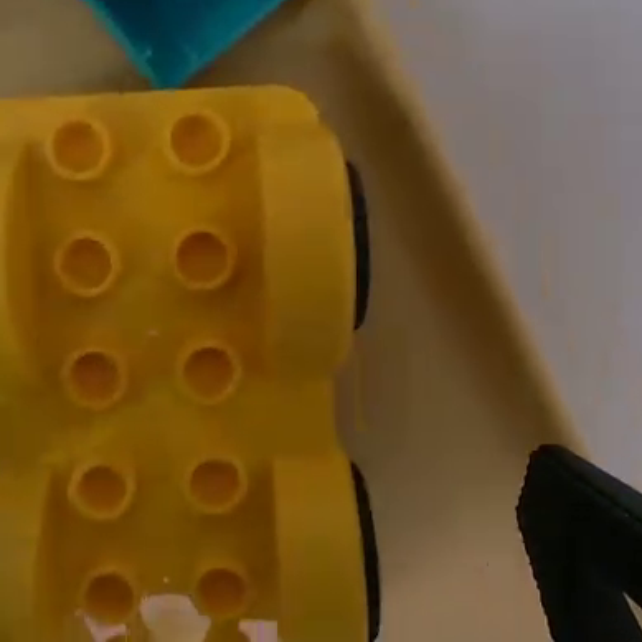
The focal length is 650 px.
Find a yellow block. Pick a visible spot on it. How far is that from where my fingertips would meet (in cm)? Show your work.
Where the fingertips would meet: pixel (241, 486), depth ≈ 9.5 cm
Yellow block: pixel (142, 261), depth ≈ 8.2 cm
Ahead = object depth − fingertip depth = 8.2 − 9.5 = -1.3 cm
Right of the fingertips ≈ -1.3 cm
Down from the fingertips ≈ -3.3 cm
Total distance = √(ahead² + right² + down²) = √((-1.3)² + (-1.3)² + (-3.3)²) = 3.8 cm
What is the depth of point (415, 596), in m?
0.121
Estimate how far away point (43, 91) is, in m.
0.115
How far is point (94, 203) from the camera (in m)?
0.082
